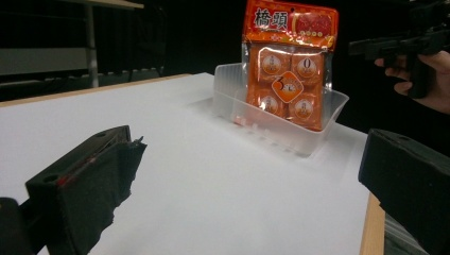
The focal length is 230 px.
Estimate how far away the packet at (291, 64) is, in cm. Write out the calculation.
Real span ≈ 17.0 cm
Endpoints: (242, 59), (330, 69)
Span in pixels = √((330 − 242)² + (69 − 59)²) = 89 px
Distance = focal length × real span ÷ span in pixels = 230 × 17.0 ÷ 89 = 43.9 cm
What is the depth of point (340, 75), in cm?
102.8
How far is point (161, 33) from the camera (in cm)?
260.2
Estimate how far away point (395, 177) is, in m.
0.076
